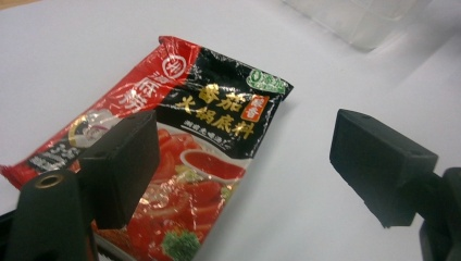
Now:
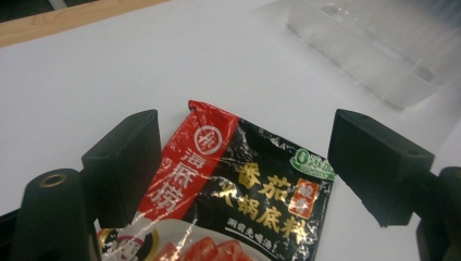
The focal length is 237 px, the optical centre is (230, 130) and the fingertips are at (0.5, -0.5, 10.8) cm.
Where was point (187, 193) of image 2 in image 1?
[151, 100]
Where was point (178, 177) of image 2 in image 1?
[143, 87]
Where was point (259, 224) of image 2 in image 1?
[213, 127]
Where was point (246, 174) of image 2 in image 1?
[207, 93]
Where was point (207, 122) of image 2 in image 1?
[174, 52]
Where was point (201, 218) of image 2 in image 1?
[161, 118]
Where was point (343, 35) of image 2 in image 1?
out of view
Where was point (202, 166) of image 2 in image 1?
[166, 83]
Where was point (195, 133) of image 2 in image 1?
[164, 62]
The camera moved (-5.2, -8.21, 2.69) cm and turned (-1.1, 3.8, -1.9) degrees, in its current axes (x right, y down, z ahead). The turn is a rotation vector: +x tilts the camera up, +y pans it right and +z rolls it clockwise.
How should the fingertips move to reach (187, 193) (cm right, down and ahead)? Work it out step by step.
Same point in image 1: (151, 100)
Lens distortion: small
Corrected for the turn = (151, 100) rotated by (1.1, -3.8, 1.9) degrees = (134, 92)
Parallax in y = 92 − 193 = -101 px
Pixels from centre = 92 − 130 = -38 px
Depth = (focal length × move down − pixels from centre × move ahead) / parallax = (237 × (-8.21) − (-38) × 2.69) / (-101) = (-1945.77 − (-102.22)) / (-101) = -1843.55 / (-101) = 18.3 cm
Right of the camera = (x − centre x) × depth / focal length = (187 − 230) × 18.3 / 237 = -3.3 cm
Down from the camera = (y − centre y) × depth / focal length = (193 − 130) × 18.3 / 237 = 4.9 cm
Offset = (right, down, depth) − fingertips = (-3.3, 4.9, 18.3) − (0.5, -0.5, 10.8) = (-3.8, 5.4, 7.5) cm
Between the fingers? no
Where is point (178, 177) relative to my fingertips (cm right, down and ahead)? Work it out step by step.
Same point in image 1: (143, 87)
Lens distortion: small
Corrected for the turn = (143, 87) rotated by (1.1, -3.8, 1.9) degrees = (126, 78)
Parallax in y = 78 − 177 = -99 px
Pixels from centre = 78 − 130 = -52 px
Depth = (focal length × move down − pixels from centre × move ahead) / parallax = (237 × (-8.21) − (-52) × 2.69) / (-99) = (-1945.77 − (-139.88)) / (-99) = -1805.89 / (-99) = 18.2 cm
Right of the camera = (x − centre x) × depth / focal length = (178 − 230) × 18.2 / 237 = -4.0 cm
Down from the camera = (y − centre y) × depth / focal length = (177 − 130) × 18.2 / 237 = 3.6 cm
Offset = (right, down, depth) − fingertips = (-4.0, 3.6, 18.2) − (0.5, -0.5, 10.8) = (-4.5, 4.1, 7.4) cm
Between the fingers? no
